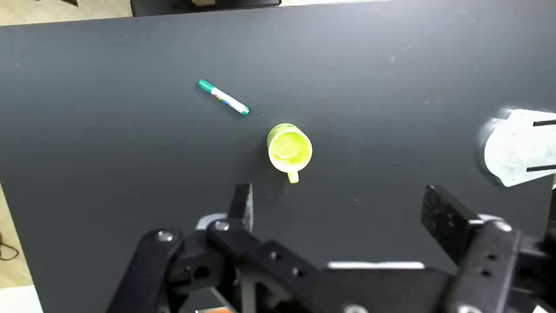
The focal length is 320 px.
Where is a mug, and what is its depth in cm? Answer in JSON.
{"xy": [290, 149], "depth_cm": 71.4}
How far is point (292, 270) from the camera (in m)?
0.086
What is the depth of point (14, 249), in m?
1.697
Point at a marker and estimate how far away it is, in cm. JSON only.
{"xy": [223, 96], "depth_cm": 66.5}
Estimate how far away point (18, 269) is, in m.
1.729
